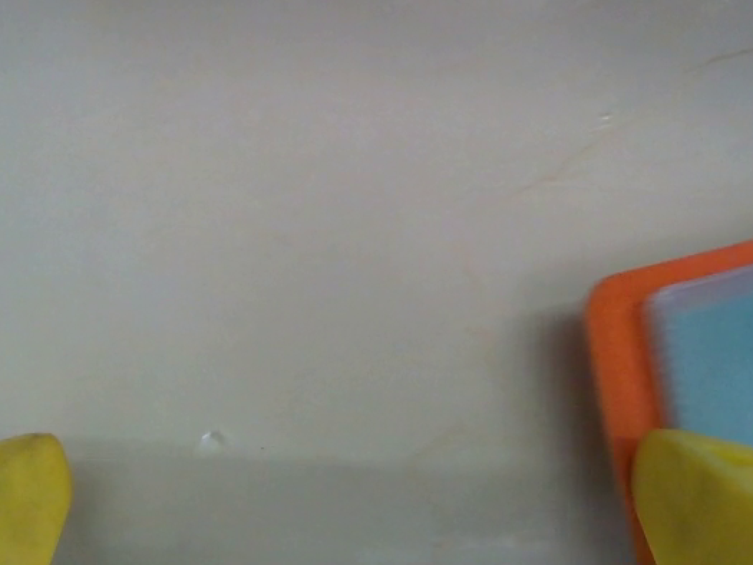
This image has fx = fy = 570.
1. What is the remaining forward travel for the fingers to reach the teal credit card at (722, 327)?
~1.7 cm.
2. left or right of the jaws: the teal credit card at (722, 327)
Right.
